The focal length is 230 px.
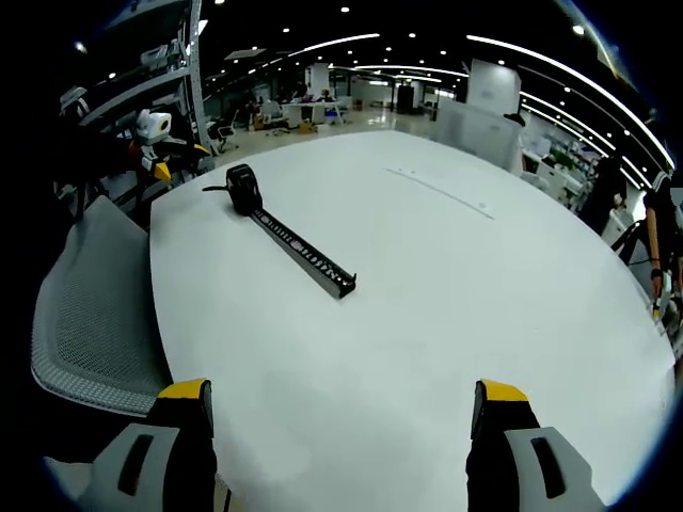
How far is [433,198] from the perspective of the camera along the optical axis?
400 mm

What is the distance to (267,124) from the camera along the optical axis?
3.741 meters

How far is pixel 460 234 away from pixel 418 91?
5957mm

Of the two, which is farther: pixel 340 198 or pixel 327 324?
pixel 340 198

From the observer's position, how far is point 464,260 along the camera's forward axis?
0.287m

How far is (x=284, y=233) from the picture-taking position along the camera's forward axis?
31.1cm

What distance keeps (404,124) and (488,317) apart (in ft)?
15.730

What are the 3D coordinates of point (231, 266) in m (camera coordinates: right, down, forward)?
(-0.149, -0.007, 0.273)

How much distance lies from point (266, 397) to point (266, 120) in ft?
16.454

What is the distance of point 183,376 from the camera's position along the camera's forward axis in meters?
0.169

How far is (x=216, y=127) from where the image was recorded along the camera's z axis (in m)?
3.370

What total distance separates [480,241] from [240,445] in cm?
40.8

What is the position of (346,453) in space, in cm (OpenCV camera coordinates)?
(0.2, 14.6, 13.8)

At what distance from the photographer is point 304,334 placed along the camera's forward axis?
21.3 cm

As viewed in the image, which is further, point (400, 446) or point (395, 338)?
point (395, 338)

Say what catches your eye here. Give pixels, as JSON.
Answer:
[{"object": "grey mesh chair", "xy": [97, 320]}]

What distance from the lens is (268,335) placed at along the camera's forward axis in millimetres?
210

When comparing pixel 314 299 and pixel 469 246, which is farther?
pixel 469 246
